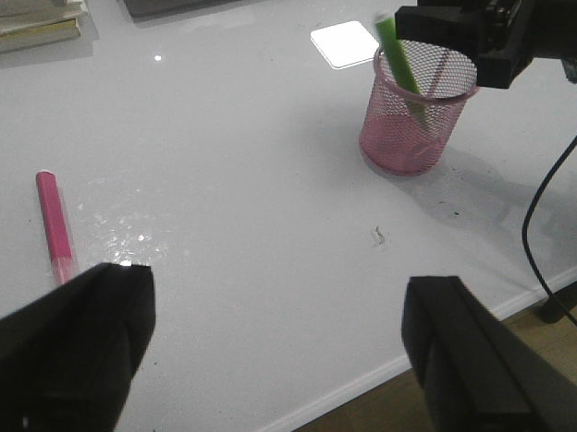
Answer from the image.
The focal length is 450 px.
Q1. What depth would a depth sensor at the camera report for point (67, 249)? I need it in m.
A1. About 0.369 meters.

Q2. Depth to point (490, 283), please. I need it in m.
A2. About 0.373 meters.

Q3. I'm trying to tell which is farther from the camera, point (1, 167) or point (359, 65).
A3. Point (359, 65).

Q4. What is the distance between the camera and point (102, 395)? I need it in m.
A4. About 0.078 meters.

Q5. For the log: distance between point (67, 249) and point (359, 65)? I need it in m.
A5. About 0.363 meters.

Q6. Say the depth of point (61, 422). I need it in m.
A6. About 0.071 meters.

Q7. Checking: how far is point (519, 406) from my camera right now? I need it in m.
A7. About 0.071 meters.

